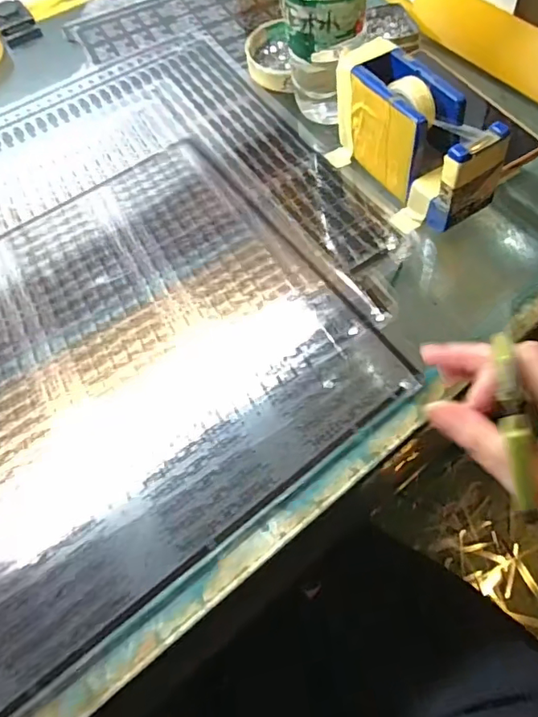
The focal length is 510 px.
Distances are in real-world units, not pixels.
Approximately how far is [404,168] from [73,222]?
26.2cm

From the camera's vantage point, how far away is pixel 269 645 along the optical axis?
0.468 meters

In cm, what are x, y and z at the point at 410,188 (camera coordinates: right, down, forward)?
(10.3, -12.5, 35.3)

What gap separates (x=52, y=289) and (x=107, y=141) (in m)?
0.161

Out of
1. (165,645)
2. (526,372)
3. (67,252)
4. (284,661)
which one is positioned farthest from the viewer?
(284,661)

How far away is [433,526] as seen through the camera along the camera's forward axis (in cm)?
48.8

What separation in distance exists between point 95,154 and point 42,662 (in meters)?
0.365

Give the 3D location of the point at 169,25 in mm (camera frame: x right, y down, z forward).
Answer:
(-110, -365, 527)

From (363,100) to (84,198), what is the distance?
23.9 cm

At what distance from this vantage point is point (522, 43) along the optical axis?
403mm

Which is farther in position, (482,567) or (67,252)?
(482,567)

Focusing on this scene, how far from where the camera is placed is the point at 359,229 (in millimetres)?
371

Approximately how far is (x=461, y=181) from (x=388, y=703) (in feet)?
1.293

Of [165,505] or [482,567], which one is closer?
[165,505]

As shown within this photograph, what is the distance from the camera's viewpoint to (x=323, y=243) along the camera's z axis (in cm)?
36.8

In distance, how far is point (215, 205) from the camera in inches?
15.79

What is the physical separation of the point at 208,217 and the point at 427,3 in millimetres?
327

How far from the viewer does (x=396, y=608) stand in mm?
461

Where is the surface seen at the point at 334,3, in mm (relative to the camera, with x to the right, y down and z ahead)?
(45, -253, 330)

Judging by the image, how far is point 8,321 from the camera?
1.236 ft

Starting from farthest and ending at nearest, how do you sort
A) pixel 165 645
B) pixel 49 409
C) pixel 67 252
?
pixel 67 252 > pixel 49 409 > pixel 165 645

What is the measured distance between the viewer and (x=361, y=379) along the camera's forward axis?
319 mm

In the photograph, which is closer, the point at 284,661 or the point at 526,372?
the point at 526,372
